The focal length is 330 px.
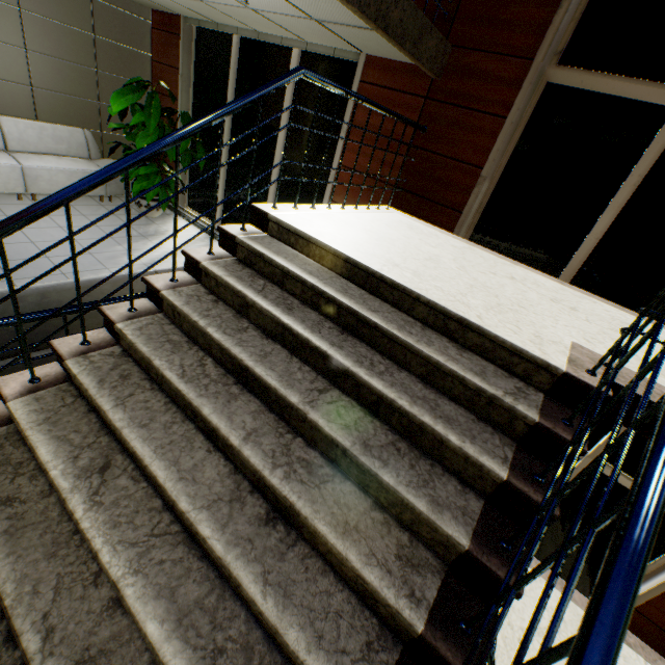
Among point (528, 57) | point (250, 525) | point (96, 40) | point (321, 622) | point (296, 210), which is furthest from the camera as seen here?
point (96, 40)

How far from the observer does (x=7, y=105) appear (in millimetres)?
5465

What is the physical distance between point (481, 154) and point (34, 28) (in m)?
7.15

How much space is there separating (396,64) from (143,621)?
5.33 meters

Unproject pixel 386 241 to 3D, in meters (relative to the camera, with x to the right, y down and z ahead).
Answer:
(0.47, -0.80, 2.92)

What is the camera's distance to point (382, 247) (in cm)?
272

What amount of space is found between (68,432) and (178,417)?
578 mm

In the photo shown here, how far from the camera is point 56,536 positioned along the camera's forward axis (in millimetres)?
1570

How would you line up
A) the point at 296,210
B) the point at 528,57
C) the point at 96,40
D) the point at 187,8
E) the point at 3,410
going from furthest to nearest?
the point at 96,40, the point at 187,8, the point at 528,57, the point at 296,210, the point at 3,410

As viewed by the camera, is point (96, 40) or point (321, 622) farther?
point (96, 40)

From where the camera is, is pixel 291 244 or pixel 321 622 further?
pixel 291 244

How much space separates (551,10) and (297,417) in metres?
4.30

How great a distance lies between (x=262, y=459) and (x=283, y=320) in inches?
32.1

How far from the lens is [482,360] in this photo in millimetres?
1953

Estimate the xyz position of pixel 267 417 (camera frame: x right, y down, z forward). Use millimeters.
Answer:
(-358, 467, 1835)

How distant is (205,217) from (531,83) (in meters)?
6.19

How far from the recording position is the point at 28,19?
5.18 meters

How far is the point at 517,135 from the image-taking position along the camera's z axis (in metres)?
3.62

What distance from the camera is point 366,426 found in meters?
1.74

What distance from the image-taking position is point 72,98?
6012mm

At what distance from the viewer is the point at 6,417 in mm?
1972

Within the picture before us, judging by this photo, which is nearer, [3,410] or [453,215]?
[3,410]

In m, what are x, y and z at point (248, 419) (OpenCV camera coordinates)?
(-0.45, 0.47, 1.79)
